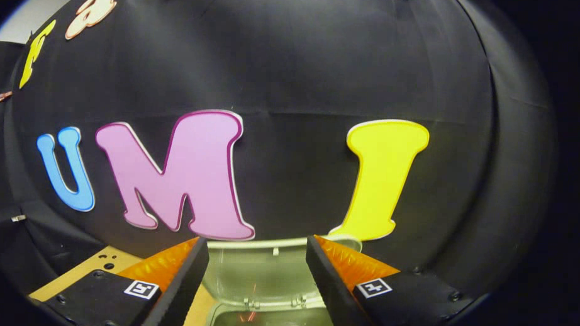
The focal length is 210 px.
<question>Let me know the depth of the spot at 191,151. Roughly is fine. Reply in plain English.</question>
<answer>About 31 cm from the camera.</answer>
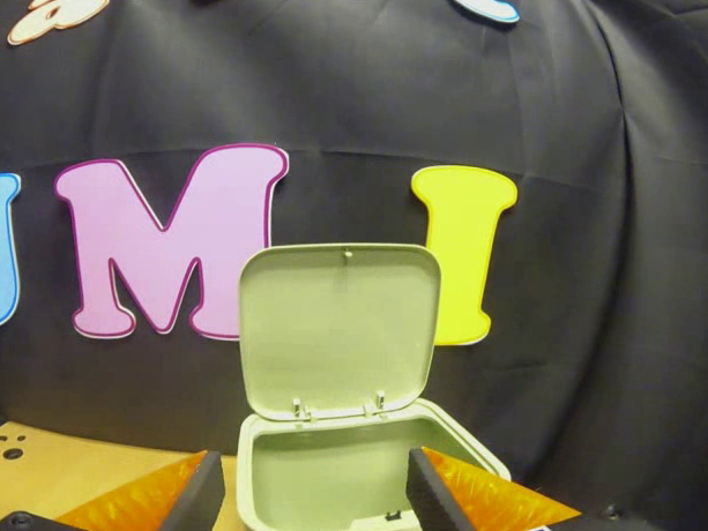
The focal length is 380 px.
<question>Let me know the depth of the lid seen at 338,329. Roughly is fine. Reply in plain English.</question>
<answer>About 33 cm from the camera.</answer>
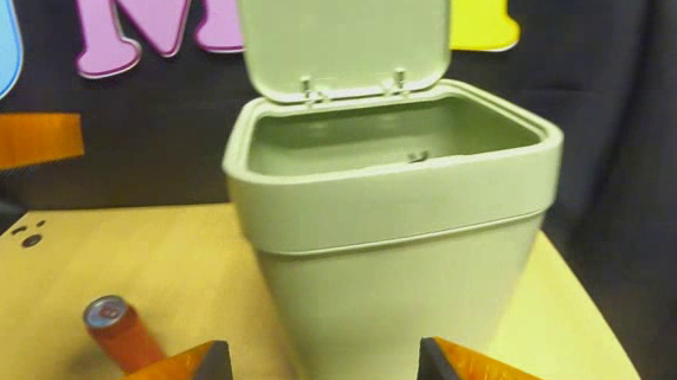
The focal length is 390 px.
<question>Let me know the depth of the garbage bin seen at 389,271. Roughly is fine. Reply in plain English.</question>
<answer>About 21 cm from the camera.</answer>
